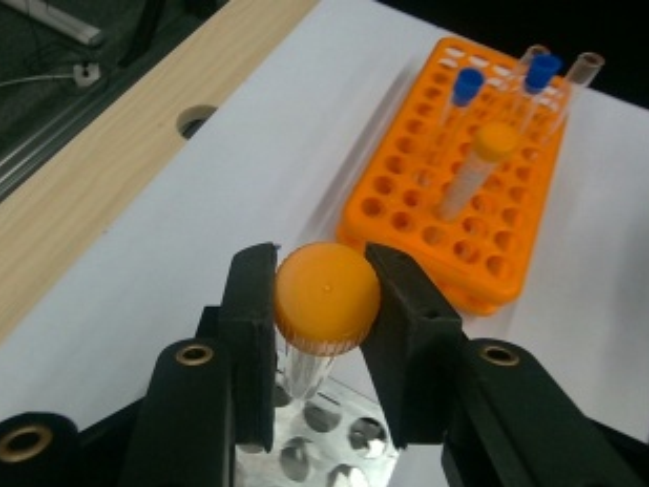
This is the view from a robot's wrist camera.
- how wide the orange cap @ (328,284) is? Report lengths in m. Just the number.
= 0.020
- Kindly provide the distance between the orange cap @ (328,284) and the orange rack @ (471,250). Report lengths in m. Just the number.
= 0.246
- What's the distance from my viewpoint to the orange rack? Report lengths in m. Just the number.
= 0.301
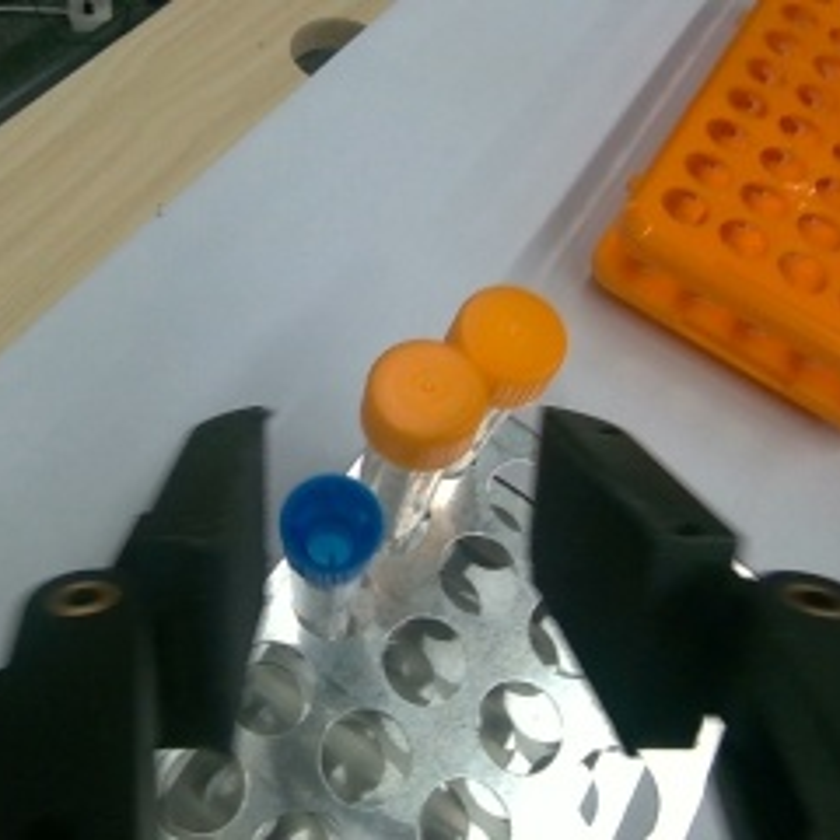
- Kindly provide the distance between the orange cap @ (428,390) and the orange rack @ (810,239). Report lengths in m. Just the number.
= 0.220
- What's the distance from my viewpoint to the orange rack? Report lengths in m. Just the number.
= 0.270
